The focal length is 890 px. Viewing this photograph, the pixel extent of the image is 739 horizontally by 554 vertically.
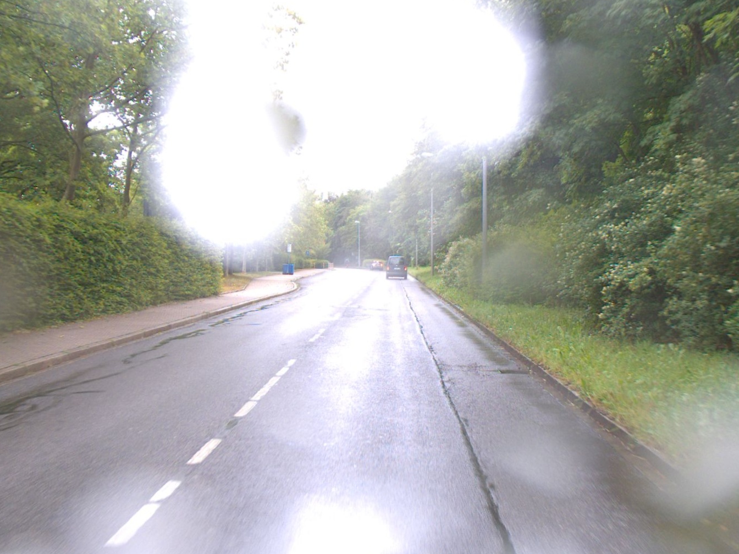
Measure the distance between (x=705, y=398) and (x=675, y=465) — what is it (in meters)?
1.32

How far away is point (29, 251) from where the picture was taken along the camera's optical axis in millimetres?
17381

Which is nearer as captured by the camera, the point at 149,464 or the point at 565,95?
the point at 149,464

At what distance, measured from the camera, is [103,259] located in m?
21.4

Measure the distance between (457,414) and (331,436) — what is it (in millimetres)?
1639

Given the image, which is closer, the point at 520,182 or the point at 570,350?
the point at 570,350

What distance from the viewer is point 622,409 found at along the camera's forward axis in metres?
8.32

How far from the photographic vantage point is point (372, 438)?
770 centimetres

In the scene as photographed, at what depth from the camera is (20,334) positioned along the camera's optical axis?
1691 cm

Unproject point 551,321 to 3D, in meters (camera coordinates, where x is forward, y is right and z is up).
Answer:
(16.43, 3.39, -0.79)

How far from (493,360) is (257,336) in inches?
225

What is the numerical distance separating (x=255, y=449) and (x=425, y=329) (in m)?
12.7

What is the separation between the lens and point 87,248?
20425 mm

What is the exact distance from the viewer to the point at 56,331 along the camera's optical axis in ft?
58.8

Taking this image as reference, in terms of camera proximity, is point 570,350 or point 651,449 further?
point 570,350

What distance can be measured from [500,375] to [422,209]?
5858 cm

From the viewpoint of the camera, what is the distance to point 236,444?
736cm

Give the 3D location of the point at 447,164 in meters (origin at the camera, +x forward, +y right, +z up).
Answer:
(60.26, 5.35, 7.34)

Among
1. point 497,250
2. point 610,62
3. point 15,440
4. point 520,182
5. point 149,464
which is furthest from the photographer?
point 520,182

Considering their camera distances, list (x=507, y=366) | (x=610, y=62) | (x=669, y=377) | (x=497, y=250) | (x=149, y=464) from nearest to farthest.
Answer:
(x=149, y=464)
(x=669, y=377)
(x=507, y=366)
(x=610, y=62)
(x=497, y=250)

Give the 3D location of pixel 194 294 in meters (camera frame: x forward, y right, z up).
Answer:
(31.63, -6.17, -0.58)

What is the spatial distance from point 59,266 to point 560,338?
10.9 metres

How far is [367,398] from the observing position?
9858 mm
